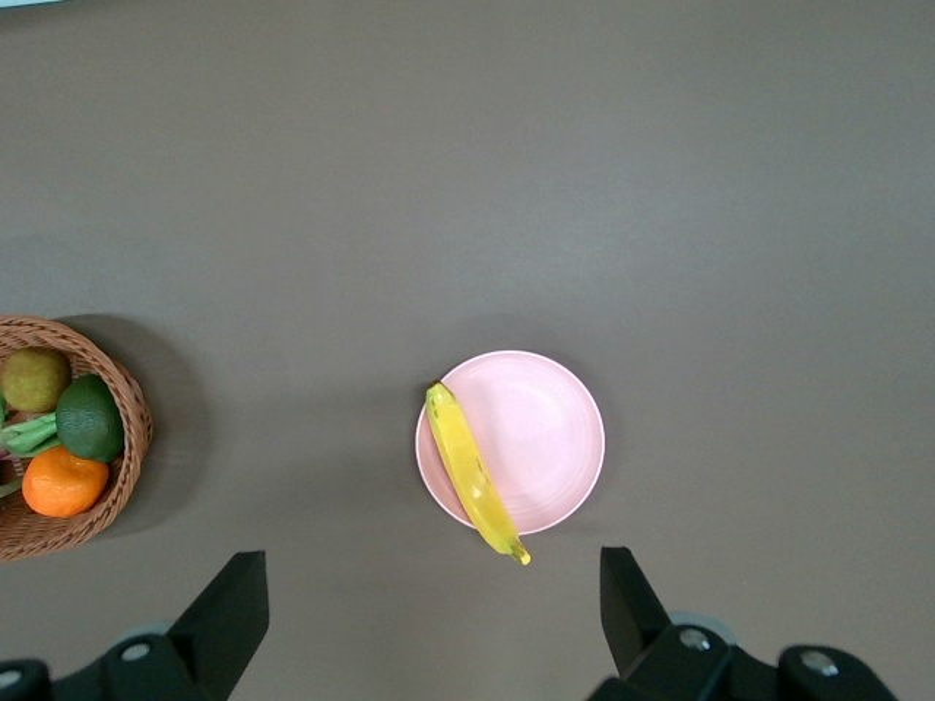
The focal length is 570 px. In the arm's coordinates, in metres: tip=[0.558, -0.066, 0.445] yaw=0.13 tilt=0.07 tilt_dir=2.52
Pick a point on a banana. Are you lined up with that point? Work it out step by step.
Banana: at (476, 476)
Going straight down, the gripper lands at: (478, 380)
Error right in the image ≈ -0.001 m
Error up in the image ≈ -0.094 m
Image right, in the arm's axes = (cos(yaw), sin(yaw)) = (cos(0.13), sin(0.13)) = (0.992, 0.130)
Image up, in the arm's axes = (-sin(yaw), cos(yaw)) = (-0.130, 0.992)
Move = error right × image right + error up × image up = -0.001 × (0.992, 0.130) + (-0.094) × (-0.130, 0.992) = (0.011, -0.093) m
Target = tip + move = (0.558, -0.066) + (0.011, -0.093) = (0.569, -0.159) m
Length of the move = √(0.011² + (-0.093)²) = 0.094 m
Lined up (within 0.02 m)? 0.094 ≥ 0.02, so no
